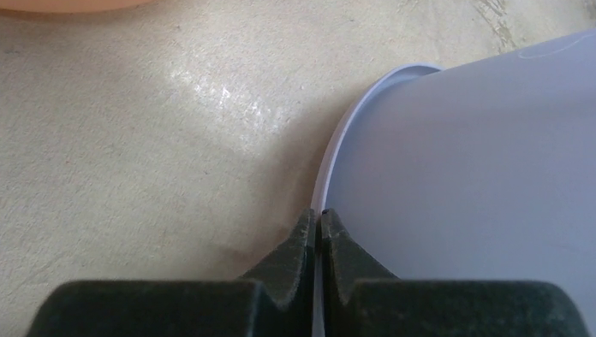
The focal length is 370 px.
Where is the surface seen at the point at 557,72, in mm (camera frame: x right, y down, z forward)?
(97, -36, 133)

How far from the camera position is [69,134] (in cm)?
15.1

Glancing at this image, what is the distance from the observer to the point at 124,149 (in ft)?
0.53

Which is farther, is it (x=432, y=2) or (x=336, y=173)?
(x=432, y=2)

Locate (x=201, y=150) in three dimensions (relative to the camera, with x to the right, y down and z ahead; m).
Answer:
(-0.045, -0.008, 0.177)

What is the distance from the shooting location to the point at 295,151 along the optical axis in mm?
202

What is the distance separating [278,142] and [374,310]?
0.17 m

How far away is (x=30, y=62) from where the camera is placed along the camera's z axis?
148 mm

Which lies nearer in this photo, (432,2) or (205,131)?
(205,131)

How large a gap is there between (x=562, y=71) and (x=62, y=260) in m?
0.20

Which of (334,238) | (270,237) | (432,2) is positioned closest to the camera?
(334,238)

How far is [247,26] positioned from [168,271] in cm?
12.6

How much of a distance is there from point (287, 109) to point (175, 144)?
0.203ft

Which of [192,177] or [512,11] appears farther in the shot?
[512,11]

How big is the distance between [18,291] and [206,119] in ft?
0.32

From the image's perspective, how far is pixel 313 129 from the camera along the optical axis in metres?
0.21

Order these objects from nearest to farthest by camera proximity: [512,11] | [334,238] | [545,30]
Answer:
[334,238] → [512,11] → [545,30]

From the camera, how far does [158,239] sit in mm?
163

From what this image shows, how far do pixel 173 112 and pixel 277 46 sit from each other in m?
0.07

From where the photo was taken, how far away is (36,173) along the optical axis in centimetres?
14.4

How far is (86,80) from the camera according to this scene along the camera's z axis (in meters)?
0.16

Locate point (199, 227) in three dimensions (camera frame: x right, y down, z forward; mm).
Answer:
(-45, 27, 172)

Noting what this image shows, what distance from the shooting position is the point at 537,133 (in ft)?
0.41
